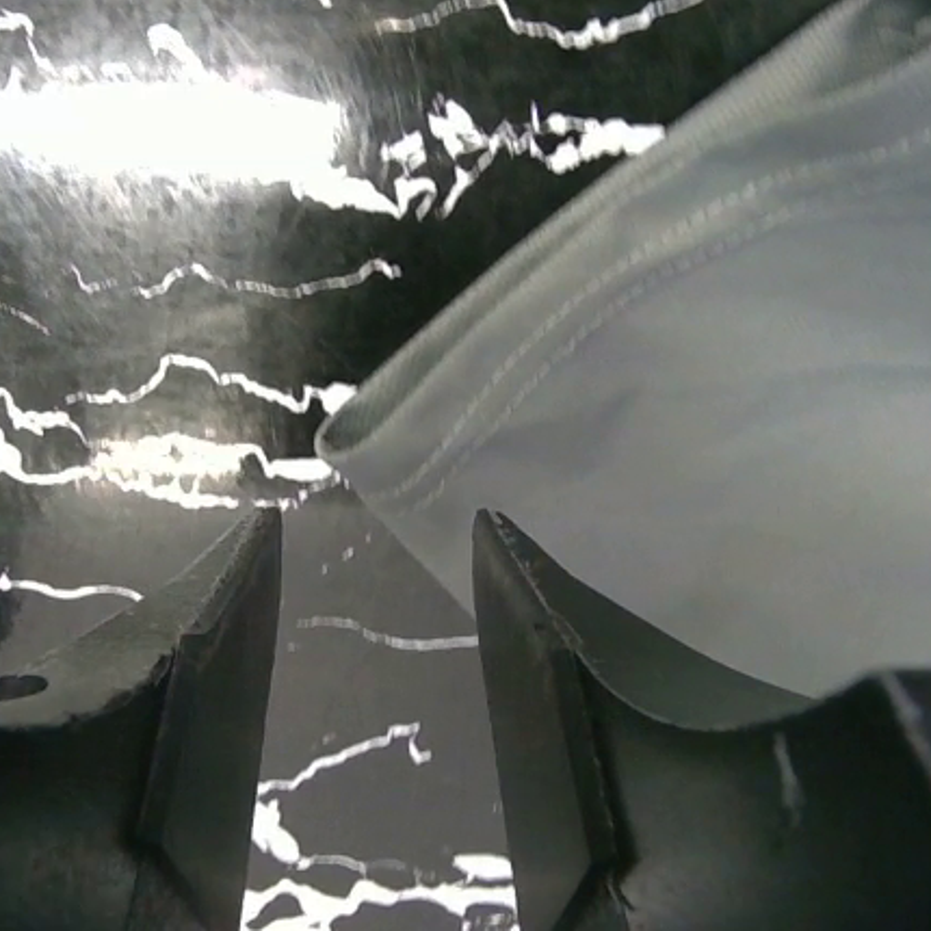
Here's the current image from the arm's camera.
Which side of the fingers is the grey cloth at <756, 384> on, and how far over?
Right: 0.074 m

how far ahead of the gripper tips is the grey cloth at <756, 384> along its axis
0.028 m

